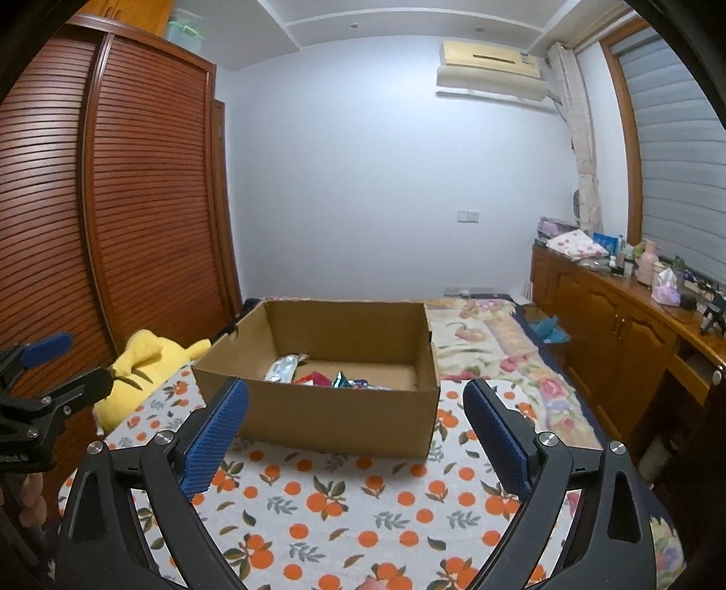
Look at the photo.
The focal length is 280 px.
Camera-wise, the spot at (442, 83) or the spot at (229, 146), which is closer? Looks like the spot at (442, 83).
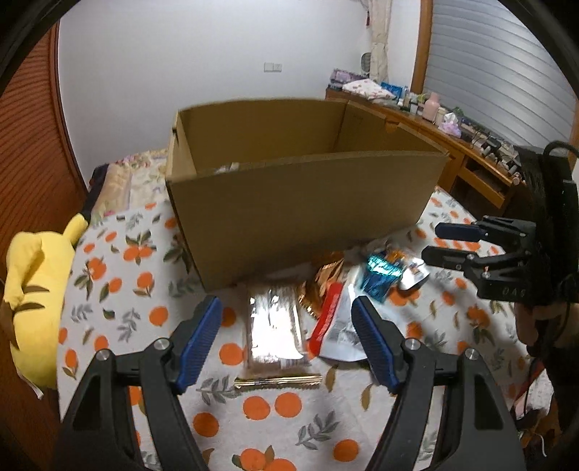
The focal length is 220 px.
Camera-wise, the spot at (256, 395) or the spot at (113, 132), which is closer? Looks like the spot at (256, 395).
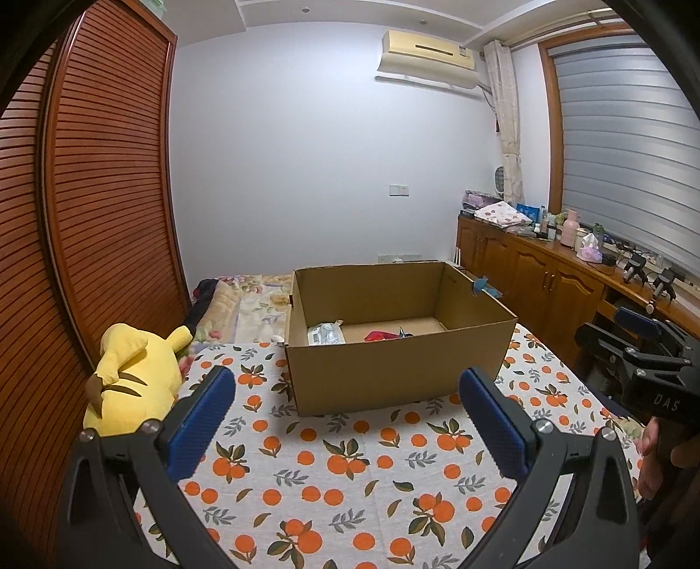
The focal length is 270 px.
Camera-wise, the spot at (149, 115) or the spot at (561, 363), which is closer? Looks like the spot at (561, 363).
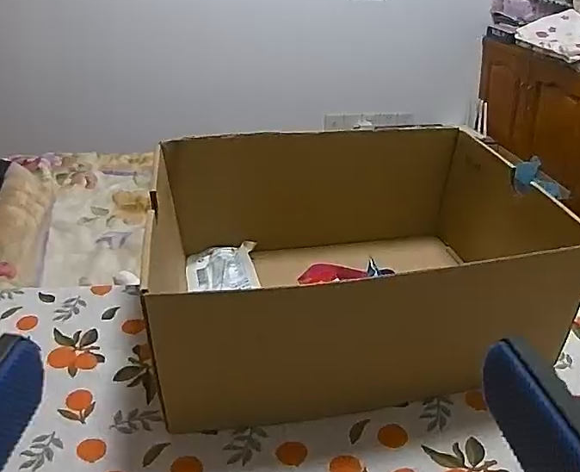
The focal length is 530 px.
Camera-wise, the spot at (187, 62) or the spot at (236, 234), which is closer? Looks like the spot at (236, 234).
